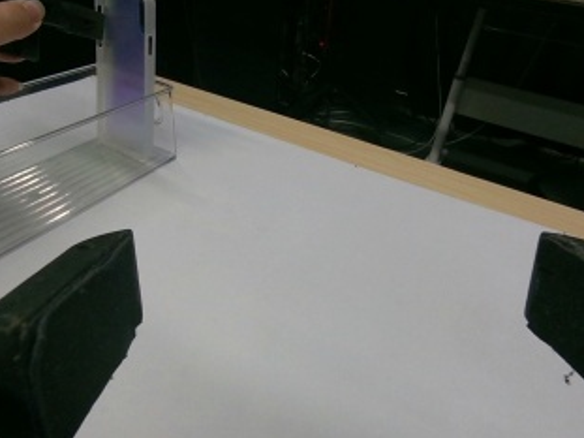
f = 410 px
Between the case at column 124, row 64 and point column 470, row 87, the greater distance from the camera belongs to point column 470, row 87.
The estimated depth of the tray at column 19, row 205 from the camera is 331 mm.
Seen from the camera, point column 537, row 141 lies at a depth of 1865 mm.
